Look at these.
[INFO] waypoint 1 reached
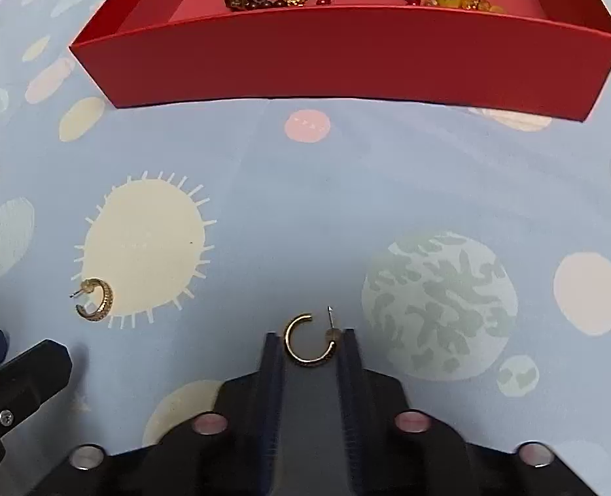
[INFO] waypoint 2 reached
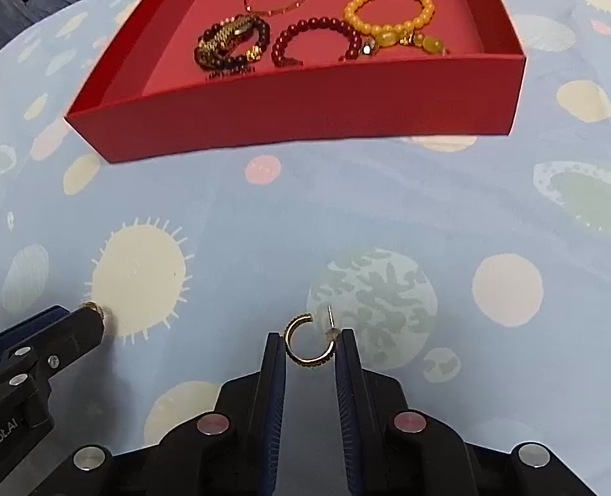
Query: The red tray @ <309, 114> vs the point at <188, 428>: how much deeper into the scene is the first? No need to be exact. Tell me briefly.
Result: That's about 107mm.
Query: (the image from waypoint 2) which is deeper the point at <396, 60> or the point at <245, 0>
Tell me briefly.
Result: My answer is the point at <245, 0>.
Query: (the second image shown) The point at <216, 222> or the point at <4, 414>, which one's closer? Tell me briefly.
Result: It's the point at <4, 414>.
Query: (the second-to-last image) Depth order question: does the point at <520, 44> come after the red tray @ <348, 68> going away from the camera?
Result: Nope
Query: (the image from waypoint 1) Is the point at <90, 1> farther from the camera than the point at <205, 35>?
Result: Yep
